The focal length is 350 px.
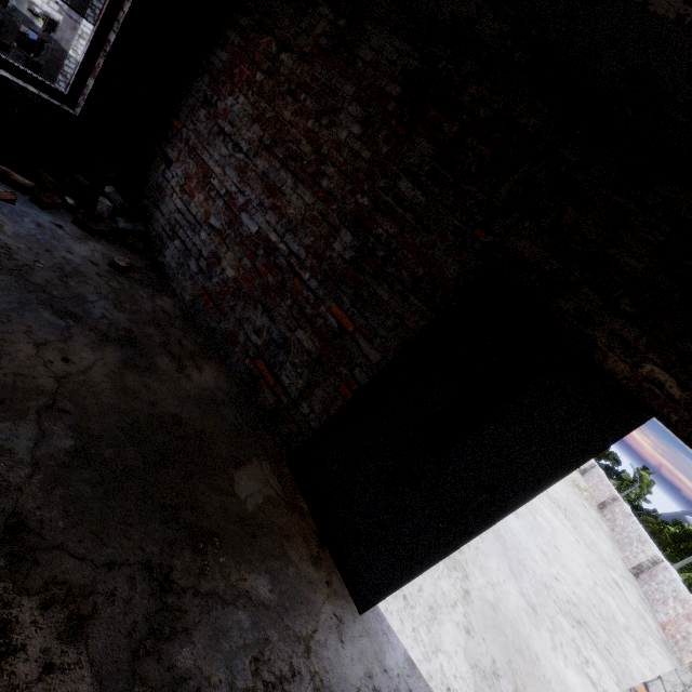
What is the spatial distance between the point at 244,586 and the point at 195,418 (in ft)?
3.87

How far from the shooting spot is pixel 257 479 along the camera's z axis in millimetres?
2596

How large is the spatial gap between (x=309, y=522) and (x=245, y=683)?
1049 mm

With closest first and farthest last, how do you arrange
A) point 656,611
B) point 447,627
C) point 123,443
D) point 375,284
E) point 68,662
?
point 68,662 < point 123,443 < point 375,284 < point 447,627 < point 656,611

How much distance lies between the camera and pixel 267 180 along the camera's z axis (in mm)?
3178

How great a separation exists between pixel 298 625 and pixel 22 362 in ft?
7.28

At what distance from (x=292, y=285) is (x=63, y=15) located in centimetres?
2289

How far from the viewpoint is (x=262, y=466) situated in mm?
2721

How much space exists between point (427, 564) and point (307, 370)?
1603 millimetres

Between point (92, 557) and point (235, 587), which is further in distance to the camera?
point (235, 587)

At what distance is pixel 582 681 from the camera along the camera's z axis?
3.64m

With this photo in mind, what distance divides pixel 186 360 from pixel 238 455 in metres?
0.98

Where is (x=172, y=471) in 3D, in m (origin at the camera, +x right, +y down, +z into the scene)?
(-1.09, 0.79, 2.16)

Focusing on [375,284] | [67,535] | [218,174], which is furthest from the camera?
[218,174]

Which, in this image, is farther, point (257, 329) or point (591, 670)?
point (591, 670)

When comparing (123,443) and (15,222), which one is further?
(15,222)

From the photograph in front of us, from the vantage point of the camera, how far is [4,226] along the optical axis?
8.80 ft

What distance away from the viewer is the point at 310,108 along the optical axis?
2990 millimetres

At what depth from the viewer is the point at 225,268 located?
11.1 feet

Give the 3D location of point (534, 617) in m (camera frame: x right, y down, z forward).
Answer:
(2.14, 3.08, 3.92)

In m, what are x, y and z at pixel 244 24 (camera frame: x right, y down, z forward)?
(-0.99, -3.16, 3.40)

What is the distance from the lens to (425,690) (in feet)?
7.48

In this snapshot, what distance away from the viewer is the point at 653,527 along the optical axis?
3559cm
